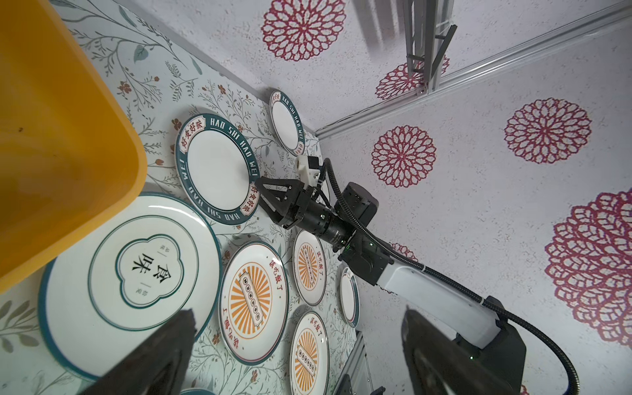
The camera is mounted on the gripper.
### Would the teal-rimmed plate at (143, 269) survive a crop that discards the left half of the image?
A) yes
B) no
B) no

### If the robot grabbed at the view's centre and missed the teal-rimmed plate at (143, 269), on which side of the teal-rimmed plate at (143, 269) did that attempt land, left or right?
A) left
B) right
B) right

